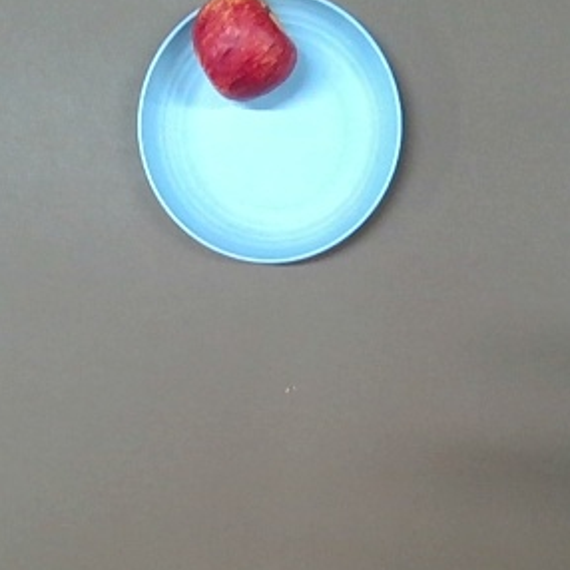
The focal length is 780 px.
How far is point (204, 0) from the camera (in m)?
0.582
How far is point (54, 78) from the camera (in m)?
0.601
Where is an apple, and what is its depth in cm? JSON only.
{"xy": [244, 44], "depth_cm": 51.9}
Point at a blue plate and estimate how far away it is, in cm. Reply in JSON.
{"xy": [295, 164], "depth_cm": 59.3}
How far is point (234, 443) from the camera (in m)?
0.647
